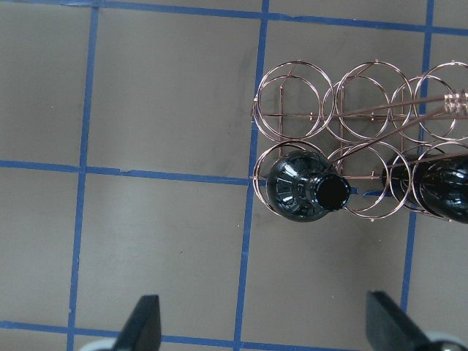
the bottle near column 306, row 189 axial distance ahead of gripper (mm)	111
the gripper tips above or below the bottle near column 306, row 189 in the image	below
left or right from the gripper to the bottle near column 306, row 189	right
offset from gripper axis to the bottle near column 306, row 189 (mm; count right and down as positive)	43, -37
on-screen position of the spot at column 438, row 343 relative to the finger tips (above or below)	below
